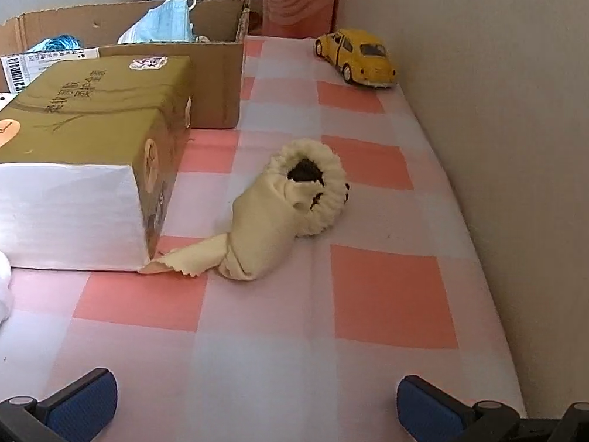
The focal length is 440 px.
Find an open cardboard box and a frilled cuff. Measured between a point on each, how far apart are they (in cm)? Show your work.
Open cardboard box: pixel (219, 84), depth ≈ 26.4 cm
Frilled cuff: pixel (280, 213), depth ≈ 17.7 cm
Difference across the image ≈ 10.4 cm
Depth difference = 26.4 − 17.7 = 8.7 cm
Distance = √(difference across the image² + depth difference²) = √(10.4² + 8.7²) = 13.6 cm
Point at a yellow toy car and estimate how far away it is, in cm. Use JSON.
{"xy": [359, 60], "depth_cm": 35.8}
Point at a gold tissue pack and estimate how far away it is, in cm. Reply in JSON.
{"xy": [79, 155], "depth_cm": 15.7}
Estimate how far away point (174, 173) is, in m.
0.232
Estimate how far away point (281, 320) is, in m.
0.180
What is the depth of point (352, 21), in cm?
61.8
